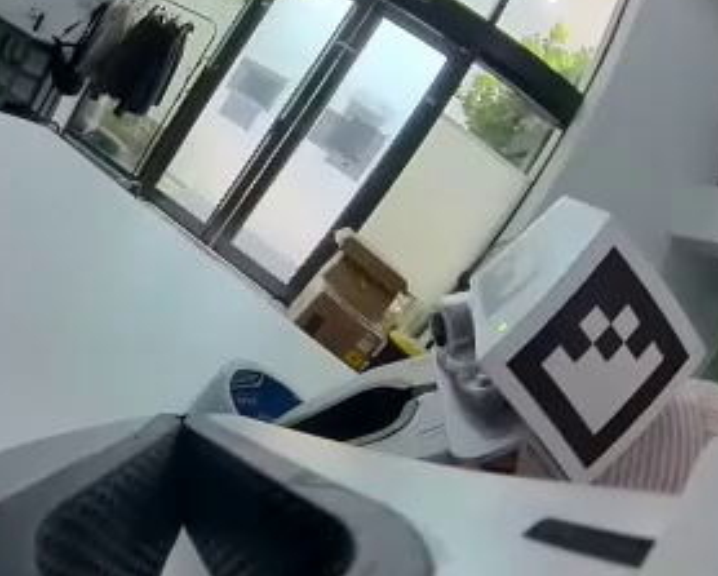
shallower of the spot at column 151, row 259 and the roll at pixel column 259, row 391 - The roll at pixel column 259, row 391.
